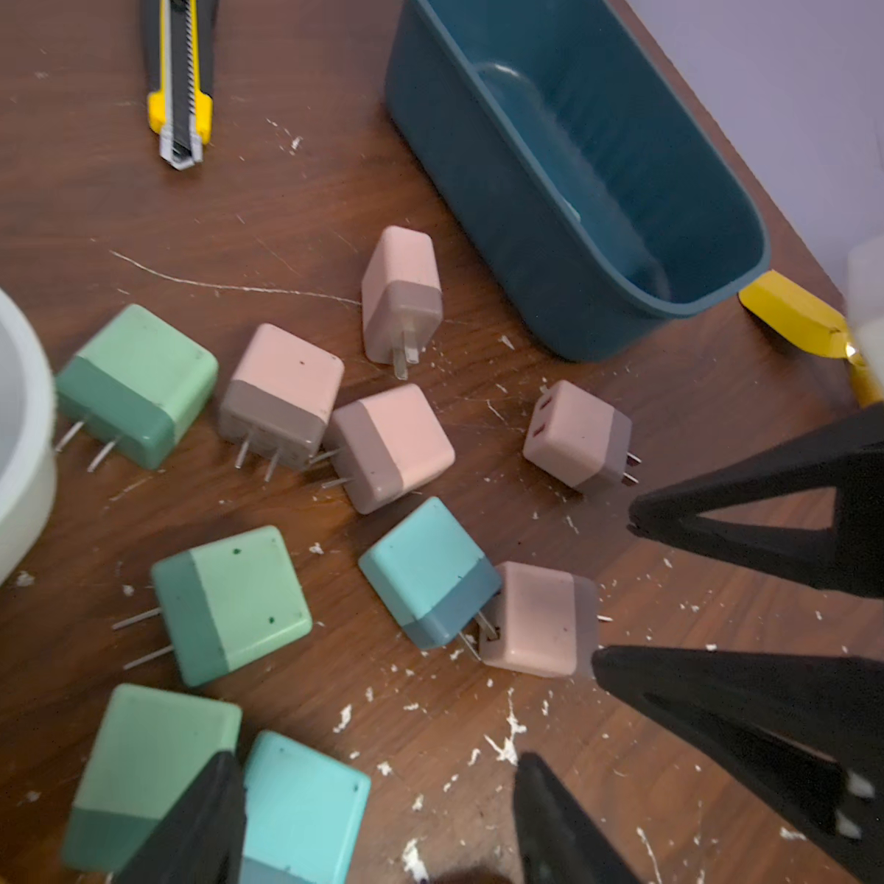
The breadth of the teal plug near [436, 581] is about 0.043 meters.
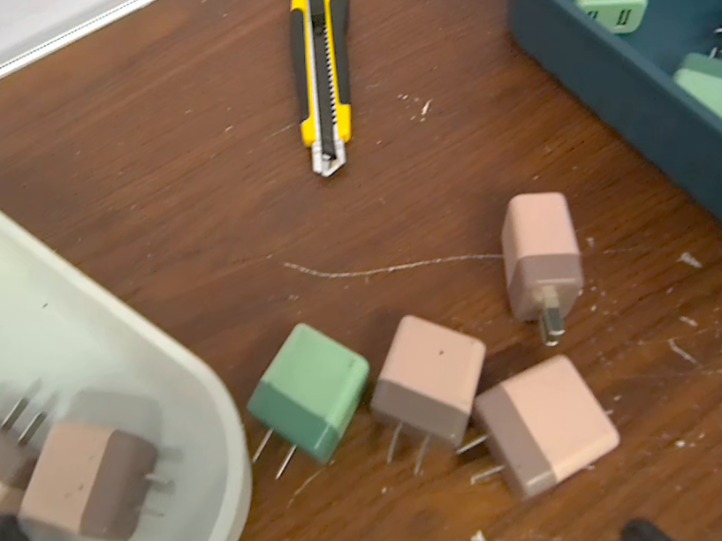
The breadth of the mint green plug near [307, 394] is about 0.042 meters.
